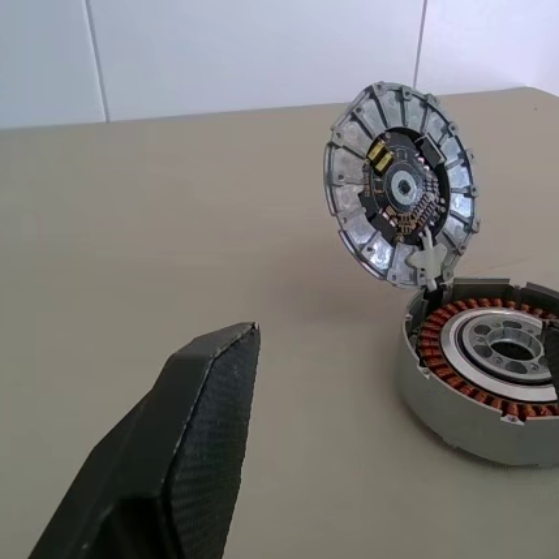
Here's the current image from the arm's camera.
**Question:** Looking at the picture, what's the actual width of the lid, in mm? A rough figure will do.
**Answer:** It's about 74 millimeters across.

